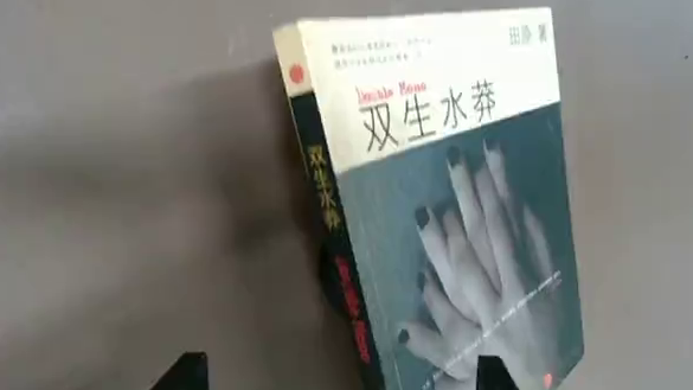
How far off are the gripper fingertips from the book at [429, 122] in inches? 4
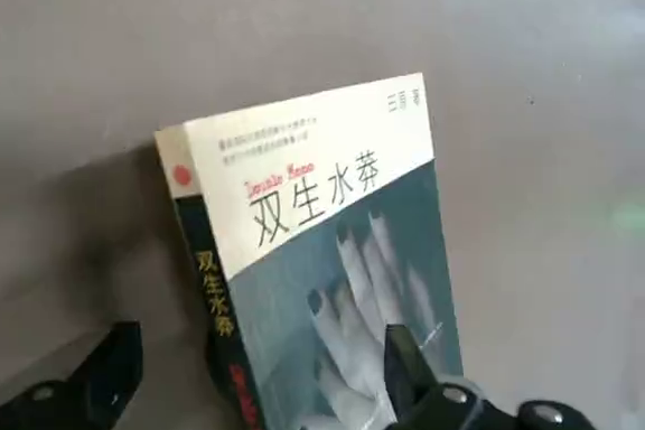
How far off are the gripper fingertips from the book at [305, 196] in inches? 2
